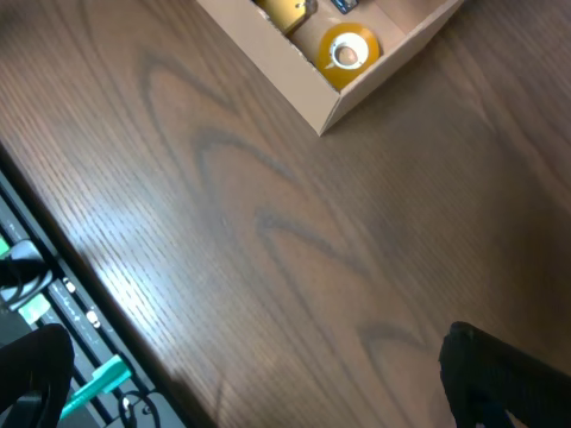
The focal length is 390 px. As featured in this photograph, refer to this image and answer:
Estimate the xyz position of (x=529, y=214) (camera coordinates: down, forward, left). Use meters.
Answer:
(0.001, 0.378, -0.226)

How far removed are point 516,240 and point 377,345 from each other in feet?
0.530

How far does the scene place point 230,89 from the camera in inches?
14.48

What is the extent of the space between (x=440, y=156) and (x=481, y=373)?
0.325 metres

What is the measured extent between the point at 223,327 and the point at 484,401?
29.3 cm

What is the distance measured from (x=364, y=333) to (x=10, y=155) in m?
0.376

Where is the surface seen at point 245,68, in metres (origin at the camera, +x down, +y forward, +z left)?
(-0.141, 0.370, 0.039)

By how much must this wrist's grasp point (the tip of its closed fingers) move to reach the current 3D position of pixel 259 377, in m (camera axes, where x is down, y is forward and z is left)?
(0.114, 0.255, 0.015)

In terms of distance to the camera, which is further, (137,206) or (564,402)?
(137,206)

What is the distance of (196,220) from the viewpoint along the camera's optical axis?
35.6 cm

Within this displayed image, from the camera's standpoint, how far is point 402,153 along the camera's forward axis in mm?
374

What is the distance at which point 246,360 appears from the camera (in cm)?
35.0

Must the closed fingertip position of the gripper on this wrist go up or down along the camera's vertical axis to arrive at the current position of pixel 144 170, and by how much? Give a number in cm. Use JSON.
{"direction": "up", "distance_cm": 7.6}

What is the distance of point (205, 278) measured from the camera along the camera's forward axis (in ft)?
1.157

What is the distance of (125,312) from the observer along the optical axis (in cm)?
34.5

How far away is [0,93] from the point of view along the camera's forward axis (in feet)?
1.157

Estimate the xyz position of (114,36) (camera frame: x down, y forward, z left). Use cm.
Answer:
(-17.5, 36.4, 16.8)

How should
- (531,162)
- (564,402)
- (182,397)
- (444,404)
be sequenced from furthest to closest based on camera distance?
(531,162) > (444,404) > (182,397) > (564,402)

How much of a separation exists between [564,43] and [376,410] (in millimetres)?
390

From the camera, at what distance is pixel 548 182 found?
0.381 metres

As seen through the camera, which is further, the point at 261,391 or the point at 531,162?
the point at 531,162

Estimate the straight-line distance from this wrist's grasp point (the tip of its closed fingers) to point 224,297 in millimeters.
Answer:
266

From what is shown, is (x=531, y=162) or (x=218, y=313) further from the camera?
(x=531, y=162)

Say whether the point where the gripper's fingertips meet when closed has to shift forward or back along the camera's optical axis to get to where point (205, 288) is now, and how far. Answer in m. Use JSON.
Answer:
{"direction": "forward", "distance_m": 0.258}

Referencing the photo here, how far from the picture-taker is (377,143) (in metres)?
0.373

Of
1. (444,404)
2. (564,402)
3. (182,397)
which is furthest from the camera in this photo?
(444,404)

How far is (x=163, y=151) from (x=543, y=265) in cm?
36.8
